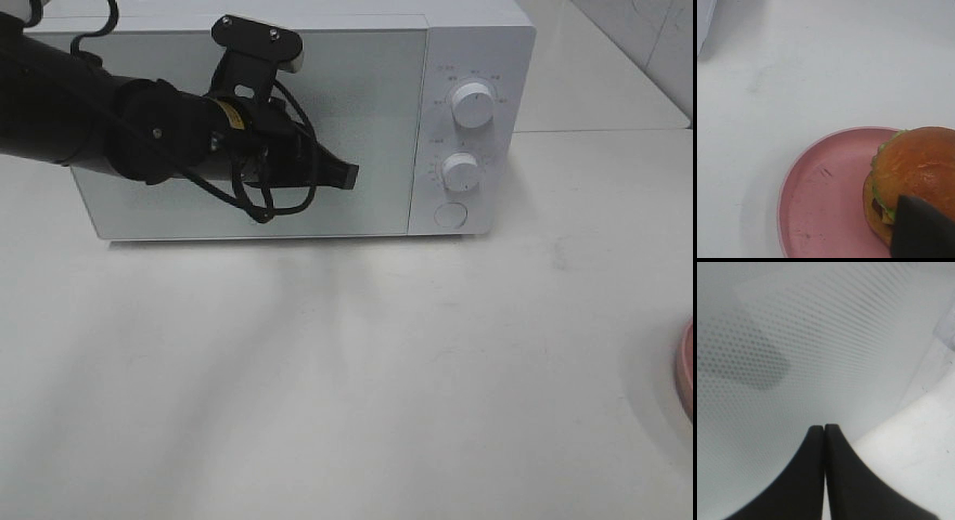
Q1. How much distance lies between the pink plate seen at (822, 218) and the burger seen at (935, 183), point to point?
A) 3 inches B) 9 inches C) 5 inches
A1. C) 5 inches

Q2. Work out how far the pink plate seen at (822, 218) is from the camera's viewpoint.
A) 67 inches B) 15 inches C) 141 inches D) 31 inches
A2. B) 15 inches

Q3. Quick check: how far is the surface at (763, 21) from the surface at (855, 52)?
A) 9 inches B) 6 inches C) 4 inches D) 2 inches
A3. B) 6 inches

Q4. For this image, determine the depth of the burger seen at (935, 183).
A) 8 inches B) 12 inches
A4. B) 12 inches

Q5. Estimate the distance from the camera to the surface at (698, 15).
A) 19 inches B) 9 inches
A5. A) 19 inches

